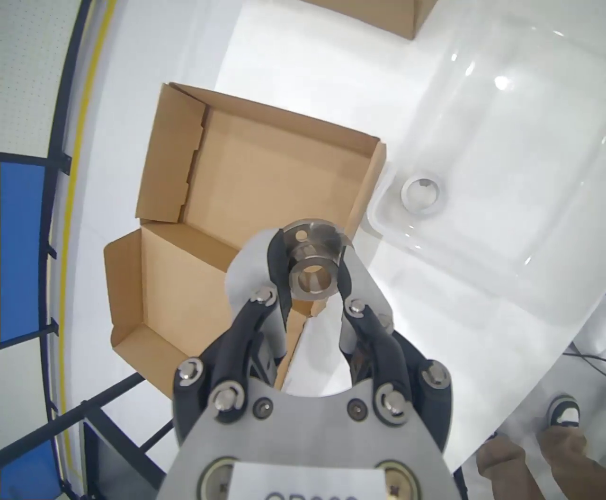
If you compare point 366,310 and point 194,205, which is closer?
point 366,310

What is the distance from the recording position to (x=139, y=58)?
1.004 meters

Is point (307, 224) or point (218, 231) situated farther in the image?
point (218, 231)

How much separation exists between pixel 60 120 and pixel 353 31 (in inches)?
70.95

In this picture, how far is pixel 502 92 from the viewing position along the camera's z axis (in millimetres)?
233

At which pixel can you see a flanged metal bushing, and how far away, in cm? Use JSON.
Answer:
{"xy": [309, 281], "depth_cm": 14.8}

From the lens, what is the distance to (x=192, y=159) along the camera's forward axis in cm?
37.2

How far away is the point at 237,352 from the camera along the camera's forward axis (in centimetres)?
7.6

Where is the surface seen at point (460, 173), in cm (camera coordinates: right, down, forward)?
(18.8, -9.2, 25.8)

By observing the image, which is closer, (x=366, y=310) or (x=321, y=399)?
(x=321, y=399)

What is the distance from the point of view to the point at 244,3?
30.8cm

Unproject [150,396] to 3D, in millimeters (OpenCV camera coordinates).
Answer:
(-865, 835, 1251)

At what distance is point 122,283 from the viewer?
14.15 inches

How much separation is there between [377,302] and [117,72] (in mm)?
1636

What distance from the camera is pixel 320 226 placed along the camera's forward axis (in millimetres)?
138

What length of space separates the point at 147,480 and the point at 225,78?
0.635m

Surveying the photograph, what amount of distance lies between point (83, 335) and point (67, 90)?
1.497 meters

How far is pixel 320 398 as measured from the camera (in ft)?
0.207
